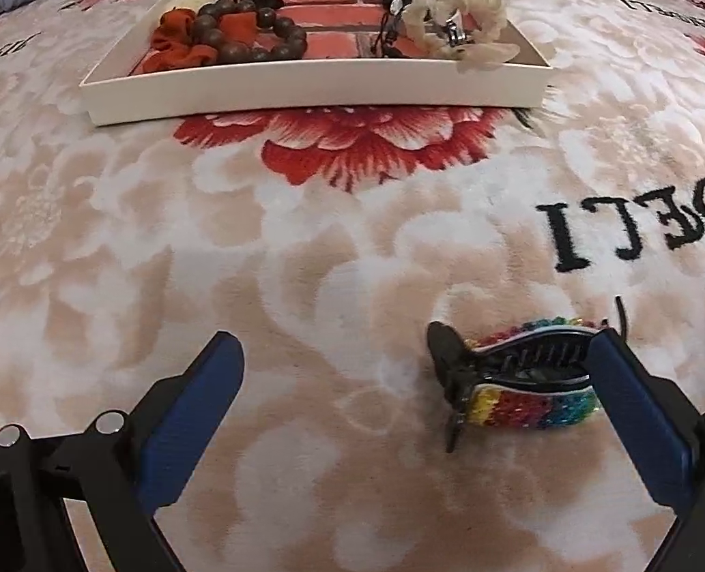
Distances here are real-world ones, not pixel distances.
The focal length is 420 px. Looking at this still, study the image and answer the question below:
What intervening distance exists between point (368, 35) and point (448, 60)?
129 millimetres

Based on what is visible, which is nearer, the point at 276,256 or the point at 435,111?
the point at 276,256

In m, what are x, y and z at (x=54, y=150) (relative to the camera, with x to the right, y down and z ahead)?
(-0.221, -0.084, 0.238)

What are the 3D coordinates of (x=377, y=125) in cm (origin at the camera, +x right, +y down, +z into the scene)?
(1.4, -9.8, 24.6)

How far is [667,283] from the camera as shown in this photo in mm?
166

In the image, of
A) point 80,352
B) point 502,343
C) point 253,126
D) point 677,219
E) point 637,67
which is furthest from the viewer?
point 637,67

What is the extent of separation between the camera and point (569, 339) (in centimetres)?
13.3

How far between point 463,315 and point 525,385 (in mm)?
50

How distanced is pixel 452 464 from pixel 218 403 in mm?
77

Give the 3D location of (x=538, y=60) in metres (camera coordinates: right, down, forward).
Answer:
(0.130, -0.158, 0.246)

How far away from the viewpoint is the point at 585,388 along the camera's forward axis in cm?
12.0

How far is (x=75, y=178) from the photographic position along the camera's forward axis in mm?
223

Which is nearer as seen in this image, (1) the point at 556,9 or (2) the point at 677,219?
(2) the point at 677,219

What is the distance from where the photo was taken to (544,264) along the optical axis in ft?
0.589

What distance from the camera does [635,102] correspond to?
0.260 metres

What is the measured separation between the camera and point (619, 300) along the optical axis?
16.4 cm

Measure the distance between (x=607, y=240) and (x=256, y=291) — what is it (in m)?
0.172

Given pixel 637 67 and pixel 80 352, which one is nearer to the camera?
pixel 80 352

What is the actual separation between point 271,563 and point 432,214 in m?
0.167

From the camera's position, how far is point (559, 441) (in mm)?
128

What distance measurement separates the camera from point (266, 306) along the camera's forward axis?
171mm

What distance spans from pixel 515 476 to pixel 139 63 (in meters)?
0.396

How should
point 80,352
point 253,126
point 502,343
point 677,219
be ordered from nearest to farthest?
1. point 502,343
2. point 80,352
3. point 677,219
4. point 253,126
